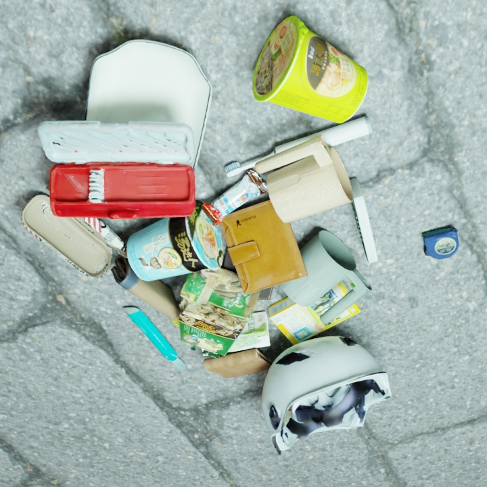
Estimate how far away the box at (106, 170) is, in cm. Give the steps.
Opposite edges: (44, 152), (195, 152)
True size across the line of sight ≈ 20.6 cm
Size in the image = 195 − 44 = 151 px
Focal length ≈ 620 px
Depth = focal length × true size / size in the image = 620 × 20.6 / 151 = 84.6 cm
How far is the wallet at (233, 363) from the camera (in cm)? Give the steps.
Opposite edges: (207, 370), (266, 358)
True size across the line of sight ≈ 11.0 cm
Size in the image = √((266 − 207)² + (370 − 358)²) = 60 px
Depth = focal length × true size / size in the image = 620 × 11.0 / 60 = 113.7 cm
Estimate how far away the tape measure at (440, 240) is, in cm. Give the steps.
Opposite edges: (423, 241), (458, 241)
True size across the line of sight ≈ 5.9 cm
Size in the image = 458 − 423 = 35 px
Depth = focal length × true size / size in the image = 620 × 5.9 / 35 = 104.5 cm
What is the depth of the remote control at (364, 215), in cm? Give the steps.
Opposite edges: (352, 177), (373, 262)
True size across the line of sight ≈ 13.7 cm
Size in the image = √((373 − 352)² + (262 − 177)²) = 88 px
Depth = focal length × true size / size in the image = 620 × 13.7 / 88 = 96.5 cm
